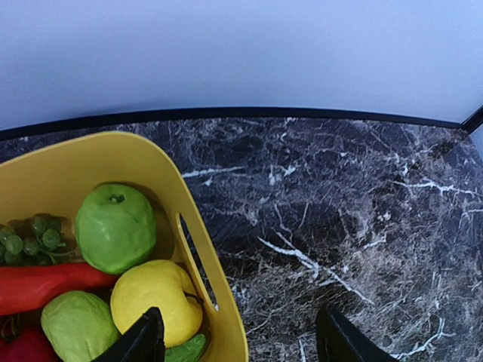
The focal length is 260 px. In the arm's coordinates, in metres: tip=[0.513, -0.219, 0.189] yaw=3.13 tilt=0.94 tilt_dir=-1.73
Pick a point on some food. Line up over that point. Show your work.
Food: at (115, 219)
Where the gripper would land: (216, 316)
Gap right in the picture ≈ -0.081 m
Gap up in the picture ≈ 0.067 m
Picture right, in the arm's axes = (cos(yaw), sin(yaw)) = (cos(3.13), sin(3.13)) = (-1.000, 0.012)
Picture up, in the arm's axes = (-sin(yaw), cos(yaw)) = (-0.012, -1.000)
Move = gap right · picture right + gap up · picture up = -0.081 · (-1.000, 0.012) + 0.067 · (-0.012, -1.000) = (0.080, -0.068) m
Goal = tip + move = (0.513, -0.219) + (0.080, -0.068) = (0.593, -0.287) m
Distance to move = √(0.080² + (-0.068)²) = 0.105 m
Lined up already (within 0.02 m)? 0.105 ≥ 0.02, so no
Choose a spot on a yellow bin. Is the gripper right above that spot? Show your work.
Yellow bin: at (49, 180)
Where the gripper would land: (216, 316)
Gap right in the picture ≈ -0.146 m
Gap up in the picture ≈ 0.091 m
Picture right, in the arm's axes = (cos(yaw), sin(yaw)) = (cos(3.13), sin(3.13)) = (-1.000, 0.012)
Picture up, in the arm's axes = (-sin(yaw), cos(yaw)) = (-0.012, -1.000)
Move = gap right · picture right + gap up · picture up = -0.146 · (-1.000, 0.012) + 0.091 · (-0.012, -1.000) = (0.145, -0.093) m
Goal = tip + move = (0.513, -0.219) + (0.145, -0.093) = (0.658, -0.312) m
Distance to move = √(0.145² + (-0.093)²) = 0.172 m
Lined up (within 0.02 m)? 0.172 ≥ 0.02, so no
